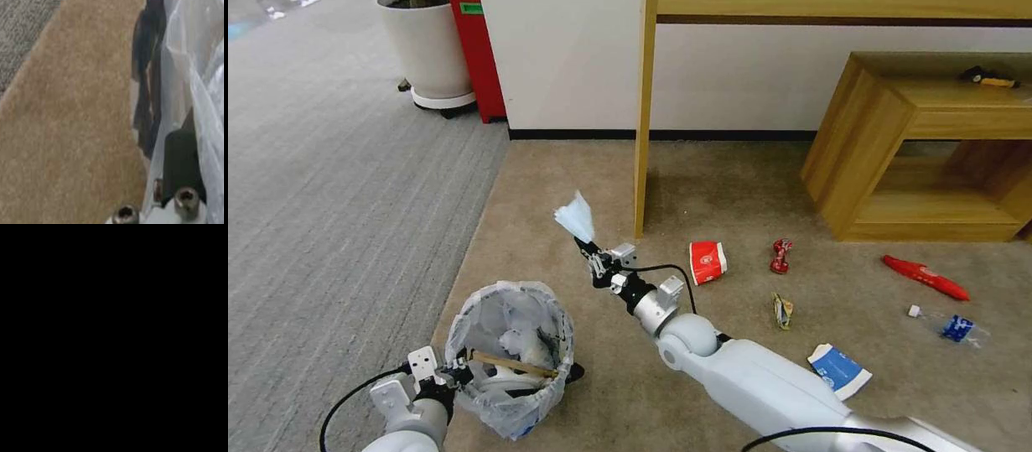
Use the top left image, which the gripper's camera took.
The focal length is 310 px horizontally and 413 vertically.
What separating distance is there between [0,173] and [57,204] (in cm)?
6.3

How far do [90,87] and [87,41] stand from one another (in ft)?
0.18

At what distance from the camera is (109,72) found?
0.40 meters

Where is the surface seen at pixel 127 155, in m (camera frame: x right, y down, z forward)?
(0.018, 0.037, 0.350)

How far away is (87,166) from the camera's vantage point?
0.34 meters

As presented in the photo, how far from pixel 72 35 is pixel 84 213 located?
0.596 ft

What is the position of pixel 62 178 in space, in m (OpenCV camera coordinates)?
(-0.050, 0.053, 0.337)

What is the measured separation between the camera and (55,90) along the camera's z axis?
1.251 feet

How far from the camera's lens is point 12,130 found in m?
0.36

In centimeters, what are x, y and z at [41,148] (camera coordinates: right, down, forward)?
(-7.4, 3.0, 35.0)

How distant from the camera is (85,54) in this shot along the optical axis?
1.332ft

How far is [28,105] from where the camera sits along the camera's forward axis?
0.37m

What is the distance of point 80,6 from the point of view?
0.44 metres

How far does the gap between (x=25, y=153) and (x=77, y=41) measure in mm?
131

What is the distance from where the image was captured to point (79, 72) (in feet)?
1.29

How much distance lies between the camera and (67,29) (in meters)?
0.42

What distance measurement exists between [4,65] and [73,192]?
0.15m
